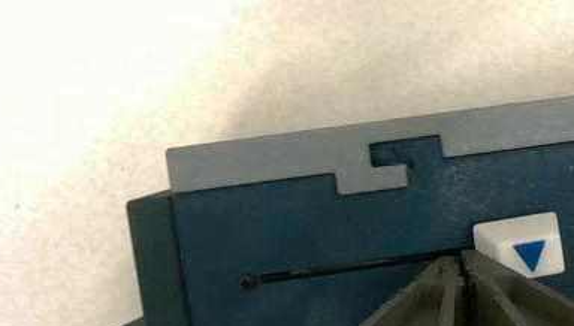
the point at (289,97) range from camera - 23 centimetres
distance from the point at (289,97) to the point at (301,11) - 3 centimetres
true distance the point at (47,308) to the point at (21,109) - 7 centimetres
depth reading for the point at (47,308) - 25 centimetres
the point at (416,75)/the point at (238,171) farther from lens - The point at (416,75)
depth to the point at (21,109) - 25 centimetres
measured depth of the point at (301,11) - 23 centimetres
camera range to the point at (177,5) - 24 centimetres
